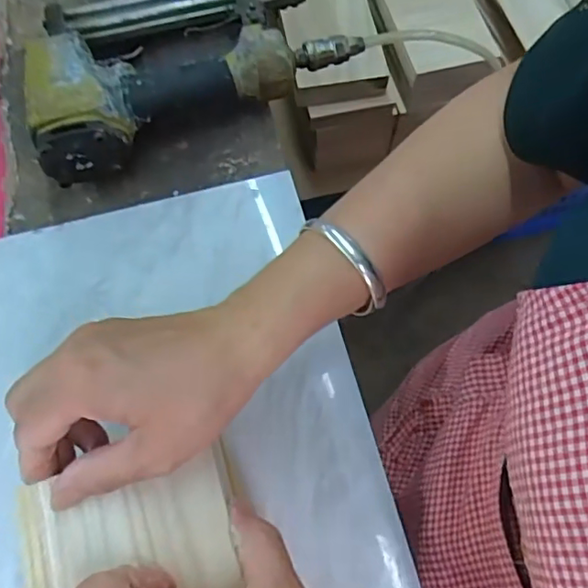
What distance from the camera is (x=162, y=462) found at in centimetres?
27.6

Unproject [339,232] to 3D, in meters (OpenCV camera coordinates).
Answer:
(0.024, -0.032, 0.298)

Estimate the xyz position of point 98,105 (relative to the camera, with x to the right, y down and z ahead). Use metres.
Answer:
(-0.133, -0.128, 0.387)

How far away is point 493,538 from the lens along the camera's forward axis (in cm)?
35.0

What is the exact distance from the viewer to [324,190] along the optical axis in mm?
761

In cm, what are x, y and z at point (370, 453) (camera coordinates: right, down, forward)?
(4.9, 10.1, 37.2)

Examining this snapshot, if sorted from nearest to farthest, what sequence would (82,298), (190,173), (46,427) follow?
(46,427) < (82,298) < (190,173)

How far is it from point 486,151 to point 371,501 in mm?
222

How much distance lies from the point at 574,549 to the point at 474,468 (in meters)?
0.185

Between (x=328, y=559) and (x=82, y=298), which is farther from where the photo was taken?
(x=82, y=298)

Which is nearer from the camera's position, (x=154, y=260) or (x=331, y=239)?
(x=331, y=239)

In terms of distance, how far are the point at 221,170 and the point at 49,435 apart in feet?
0.788

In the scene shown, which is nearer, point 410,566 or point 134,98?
point 410,566

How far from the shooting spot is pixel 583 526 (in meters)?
0.182

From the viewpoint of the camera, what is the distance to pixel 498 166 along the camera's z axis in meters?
0.303

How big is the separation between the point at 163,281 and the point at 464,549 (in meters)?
0.260

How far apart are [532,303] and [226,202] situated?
0.258m

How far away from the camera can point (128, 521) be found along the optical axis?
11.84 inches

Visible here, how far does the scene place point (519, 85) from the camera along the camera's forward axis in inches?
10.83

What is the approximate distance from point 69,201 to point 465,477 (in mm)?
342

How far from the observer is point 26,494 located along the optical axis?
30.3cm

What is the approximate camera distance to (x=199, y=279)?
41.0 centimetres

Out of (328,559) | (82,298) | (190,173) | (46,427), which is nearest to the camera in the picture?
(46,427)
